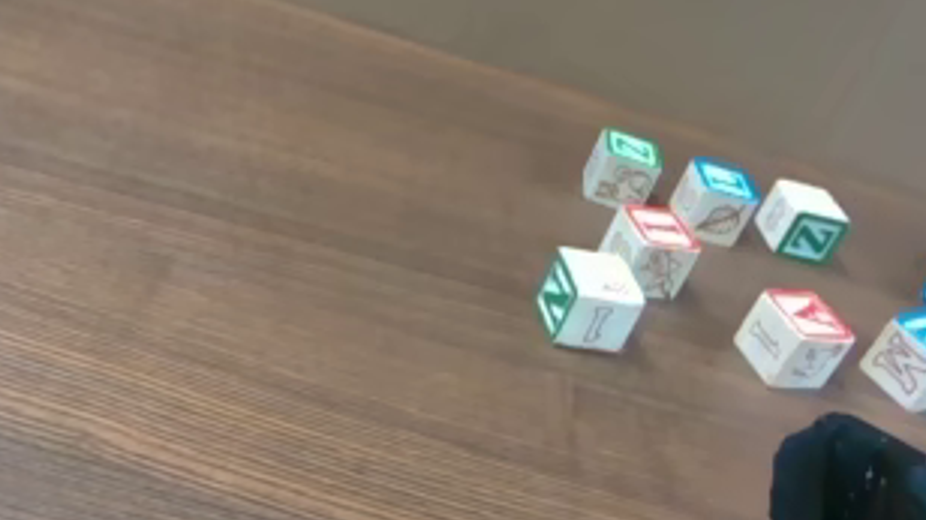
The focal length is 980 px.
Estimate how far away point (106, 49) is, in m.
0.51
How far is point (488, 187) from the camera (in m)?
0.49
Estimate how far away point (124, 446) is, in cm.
29.9
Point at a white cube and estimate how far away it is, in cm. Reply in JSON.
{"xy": [792, 341], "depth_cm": 40.8}
